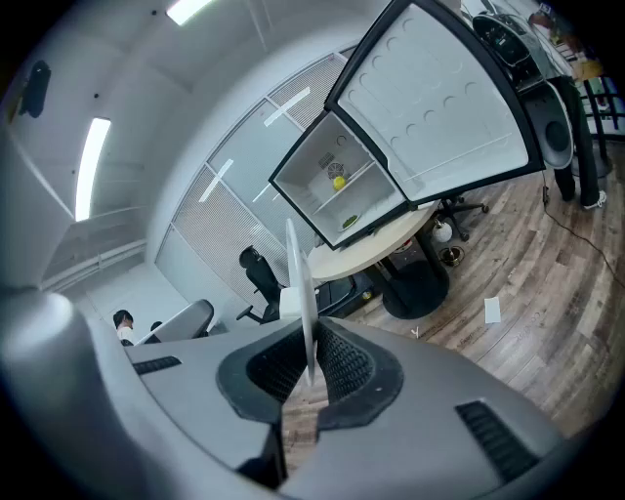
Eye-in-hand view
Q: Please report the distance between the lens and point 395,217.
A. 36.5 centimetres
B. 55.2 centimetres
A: B
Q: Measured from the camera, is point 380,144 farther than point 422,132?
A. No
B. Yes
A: B
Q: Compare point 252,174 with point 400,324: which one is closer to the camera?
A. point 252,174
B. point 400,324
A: B
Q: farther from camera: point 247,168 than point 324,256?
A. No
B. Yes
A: B
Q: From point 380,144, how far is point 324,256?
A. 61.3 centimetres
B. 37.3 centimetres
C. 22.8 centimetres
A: A
